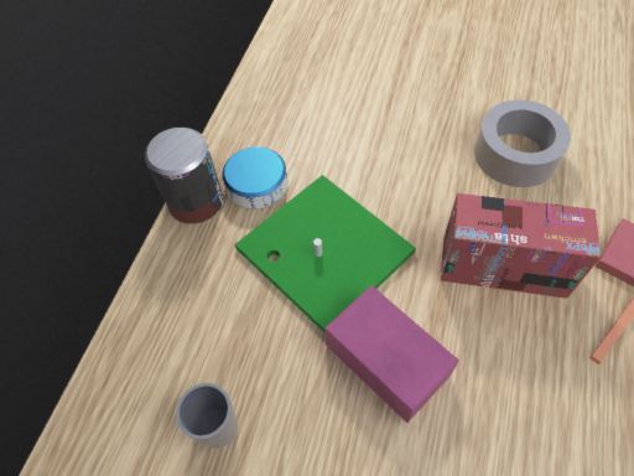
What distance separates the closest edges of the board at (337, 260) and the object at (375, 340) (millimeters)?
8
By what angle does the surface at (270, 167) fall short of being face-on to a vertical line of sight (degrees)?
0
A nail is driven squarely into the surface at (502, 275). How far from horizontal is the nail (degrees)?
0
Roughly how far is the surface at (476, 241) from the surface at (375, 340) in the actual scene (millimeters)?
148
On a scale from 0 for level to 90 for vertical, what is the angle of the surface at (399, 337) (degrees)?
0
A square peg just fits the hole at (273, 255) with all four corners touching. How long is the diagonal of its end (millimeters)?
16
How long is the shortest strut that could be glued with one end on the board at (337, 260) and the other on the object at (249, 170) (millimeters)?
15
